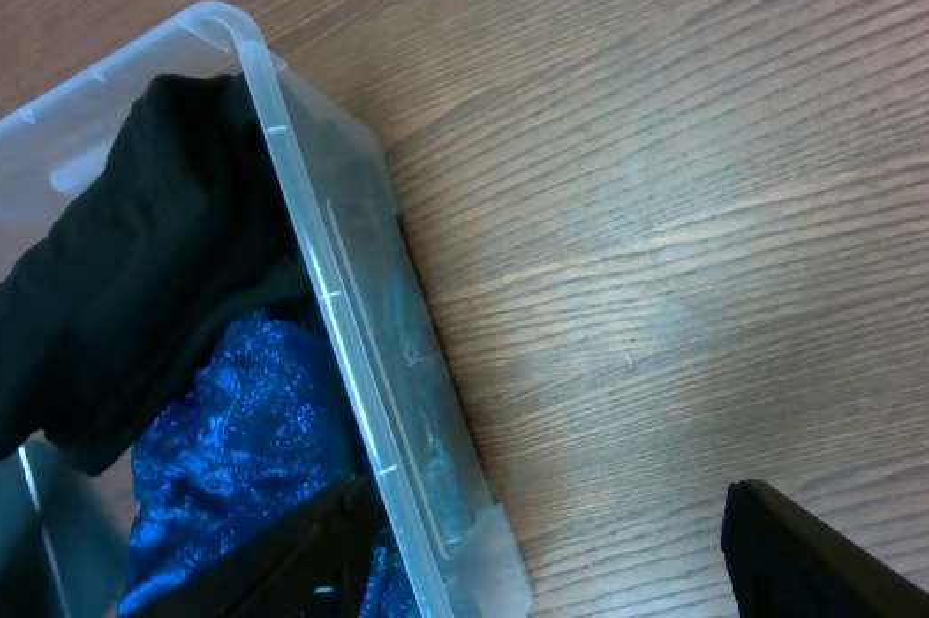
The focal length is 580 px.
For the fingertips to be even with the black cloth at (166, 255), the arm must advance 17.5cm.
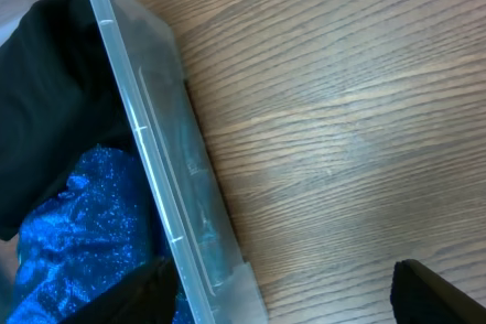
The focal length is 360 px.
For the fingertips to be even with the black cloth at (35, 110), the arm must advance 17.2cm.
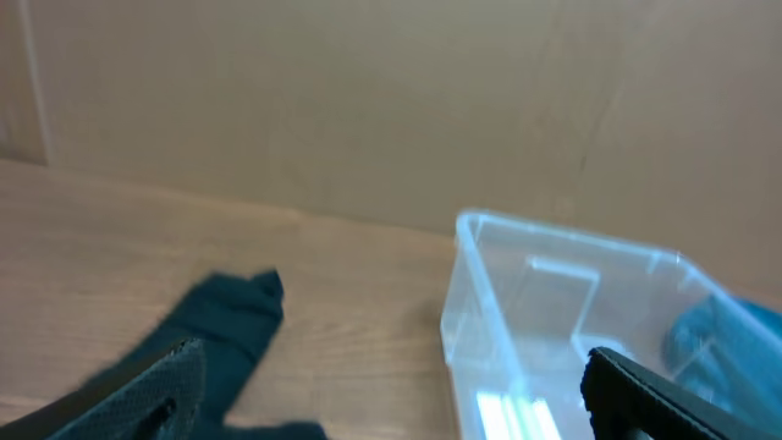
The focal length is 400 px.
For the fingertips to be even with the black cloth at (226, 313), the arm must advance 20.9cm.
